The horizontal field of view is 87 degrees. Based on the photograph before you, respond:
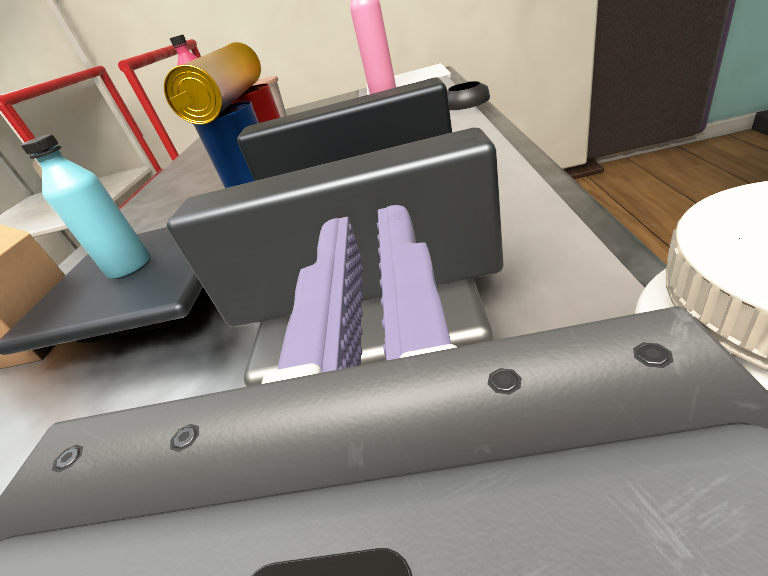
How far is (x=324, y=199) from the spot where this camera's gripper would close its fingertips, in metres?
0.09

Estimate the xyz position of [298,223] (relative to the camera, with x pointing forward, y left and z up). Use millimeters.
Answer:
(244, 51, 39)

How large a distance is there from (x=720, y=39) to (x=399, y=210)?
7.672 feet

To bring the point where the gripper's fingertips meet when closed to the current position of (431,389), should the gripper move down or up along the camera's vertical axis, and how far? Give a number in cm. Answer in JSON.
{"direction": "down", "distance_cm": 3.5}

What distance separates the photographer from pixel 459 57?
168.7cm

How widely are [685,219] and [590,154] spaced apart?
214.9 cm

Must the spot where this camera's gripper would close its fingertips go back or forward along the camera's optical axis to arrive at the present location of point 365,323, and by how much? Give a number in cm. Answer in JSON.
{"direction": "forward", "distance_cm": 11.5}

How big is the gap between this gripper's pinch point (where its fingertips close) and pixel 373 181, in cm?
8.9

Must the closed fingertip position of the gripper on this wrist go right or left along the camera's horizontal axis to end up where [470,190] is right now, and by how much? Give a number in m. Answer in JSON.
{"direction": "right", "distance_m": 0.055}

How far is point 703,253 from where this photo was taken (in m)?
0.12

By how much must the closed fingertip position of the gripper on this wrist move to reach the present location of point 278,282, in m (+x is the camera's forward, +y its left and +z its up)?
(0.117, 0.064, -0.016)

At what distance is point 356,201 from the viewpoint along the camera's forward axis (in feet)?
0.78

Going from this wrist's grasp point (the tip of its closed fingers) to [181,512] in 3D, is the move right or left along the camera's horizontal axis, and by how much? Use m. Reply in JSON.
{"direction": "left", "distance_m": 0.022}

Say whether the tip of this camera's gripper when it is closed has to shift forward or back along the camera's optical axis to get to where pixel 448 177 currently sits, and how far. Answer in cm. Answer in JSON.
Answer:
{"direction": "forward", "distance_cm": 7.9}

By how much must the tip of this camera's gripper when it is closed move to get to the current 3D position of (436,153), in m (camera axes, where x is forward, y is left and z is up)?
(0.076, -0.035, 0.056)

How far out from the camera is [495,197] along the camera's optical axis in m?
0.24

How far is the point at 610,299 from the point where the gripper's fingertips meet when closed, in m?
0.20

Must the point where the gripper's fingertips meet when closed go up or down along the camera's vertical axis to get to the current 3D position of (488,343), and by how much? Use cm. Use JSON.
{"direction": "down", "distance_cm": 2.8}

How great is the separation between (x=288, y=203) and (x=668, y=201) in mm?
1915

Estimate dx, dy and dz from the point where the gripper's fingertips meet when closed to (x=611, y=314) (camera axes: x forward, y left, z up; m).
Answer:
(0.111, -0.152, -0.037)
